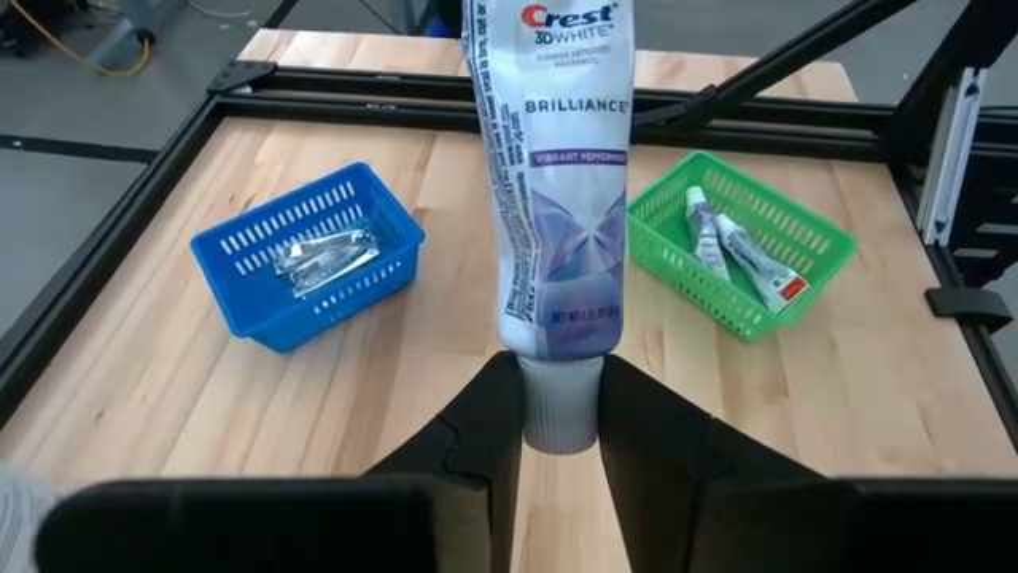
Sweeping your eyes across this photo in one direction, from which side, left or right, should you start so that the toothpaste tube at (x=549, y=50) is seen before the small white tube at (x=702, y=231)? -> left
A hand reaching in from which edge of the photo is less likely to knock the small white tube at (x=702, y=231), left or right? -> left
Scanning upward from the bottom edge of the image, which of the white cap at (x=563, y=382) or the toothpaste tube at (x=549, y=50) do you hit first? -> the white cap
Which side, left or right, should the arm veer to deliberately nudge the blue basket at (x=347, y=198)? -> left
Trimming the image upward from its lower edge, which of the white cap at (x=563, y=382) or the small white tube at (x=702, y=231) is the last to be trimmed off? -> the small white tube
Considering only the small white tube at (x=702, y=231) and the white cap at (x=563, y=382), is the white cap at (x=563, y=382) in the foreground or the background? -> the foreground
